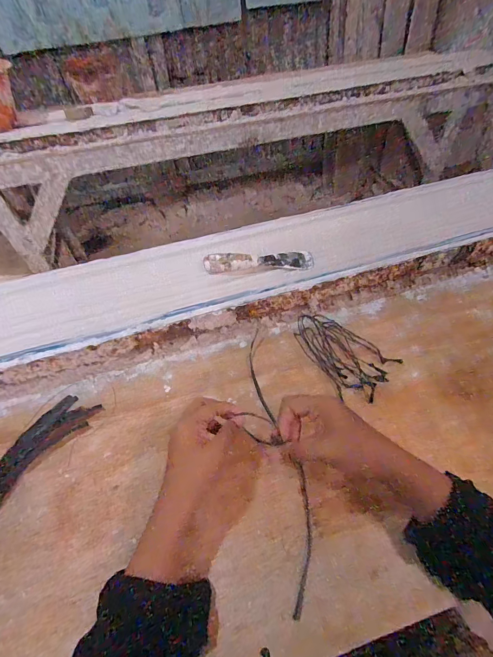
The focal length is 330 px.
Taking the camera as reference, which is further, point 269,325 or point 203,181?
point 203,181

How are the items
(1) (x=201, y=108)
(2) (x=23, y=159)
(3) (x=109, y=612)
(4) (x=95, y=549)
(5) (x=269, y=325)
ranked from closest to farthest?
1. (3) (x=109, y=612)
2. (4) (x=95, y=549)
3. (5) (x=269, y=325)
4. (2) (x=23, y=159)
5. (1) (x=201, y=108)

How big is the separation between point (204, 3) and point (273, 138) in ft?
3.256

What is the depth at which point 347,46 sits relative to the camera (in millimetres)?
1845

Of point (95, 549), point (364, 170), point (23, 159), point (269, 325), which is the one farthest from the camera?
point (364, 170)

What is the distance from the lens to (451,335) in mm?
509

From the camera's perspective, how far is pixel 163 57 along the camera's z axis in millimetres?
1759

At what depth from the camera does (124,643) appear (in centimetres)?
28.2

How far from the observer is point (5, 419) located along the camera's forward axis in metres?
0.463

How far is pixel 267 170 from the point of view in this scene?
229.1 cm

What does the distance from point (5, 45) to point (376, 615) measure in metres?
2.294

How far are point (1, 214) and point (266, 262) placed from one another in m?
1.168

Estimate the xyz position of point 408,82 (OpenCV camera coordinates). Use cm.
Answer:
(65.0, -99.0, 131.2)

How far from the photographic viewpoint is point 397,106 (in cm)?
141.0

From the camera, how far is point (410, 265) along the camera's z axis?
0.566 metres

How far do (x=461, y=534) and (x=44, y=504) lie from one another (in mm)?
451

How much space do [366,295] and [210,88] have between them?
3.942ft

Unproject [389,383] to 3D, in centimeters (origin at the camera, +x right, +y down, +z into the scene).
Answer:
(19.7, 7.6, 44.9)

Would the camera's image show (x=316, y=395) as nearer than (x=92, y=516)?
No

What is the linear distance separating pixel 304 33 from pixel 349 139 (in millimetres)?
614

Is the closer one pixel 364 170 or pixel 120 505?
pixel 120 505

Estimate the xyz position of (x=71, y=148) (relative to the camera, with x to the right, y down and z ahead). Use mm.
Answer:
(-596, -613, 1110)

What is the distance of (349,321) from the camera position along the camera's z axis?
530 mm
